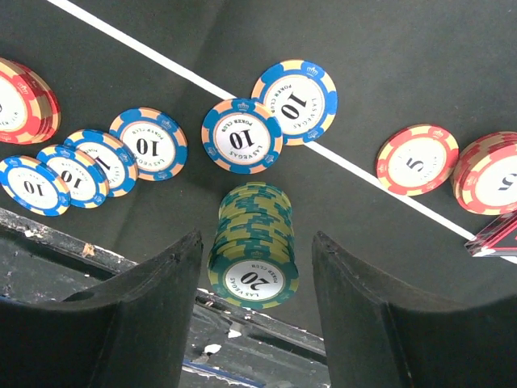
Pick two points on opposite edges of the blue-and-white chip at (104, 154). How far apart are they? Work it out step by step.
Actual size: about 3.7 cm
Edges: (83, 129), (132, 188)
Size in pixels = sqrt((132 - 83)^2 + (188 - 129)^2) = 77 px
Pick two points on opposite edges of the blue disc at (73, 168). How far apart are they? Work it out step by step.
Actual size: about 3.8 cm
Edges: (55, 144), (99, 204)
Size in pixels = sqrt((99 - 55)^2 + (204 - 144)^2) = 74 px
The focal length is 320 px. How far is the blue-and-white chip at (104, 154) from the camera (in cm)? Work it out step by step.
Distance from the camera = focal length * actual size / size in pixels = 320 * 3.7 / 77 = 15.4 cm
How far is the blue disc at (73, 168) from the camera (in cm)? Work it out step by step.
Distance from the camera = focal length * actual size / size in pixels = 320 * 3.8 / 74 = 16.4 cm
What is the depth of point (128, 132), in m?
0.157
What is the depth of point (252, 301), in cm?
14.8
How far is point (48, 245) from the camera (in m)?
0.230
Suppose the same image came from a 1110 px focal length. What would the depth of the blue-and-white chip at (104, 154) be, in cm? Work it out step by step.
Distance from the camera = focal length * actual size / size in pixels = 1110 * 3.7 / 77 = 53.3 cm
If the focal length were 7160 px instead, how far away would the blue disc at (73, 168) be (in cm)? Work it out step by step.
Distance from the camera = focal length * actual size / size in pixels = 7160 * 3.8 / 74 = 367.7 cm
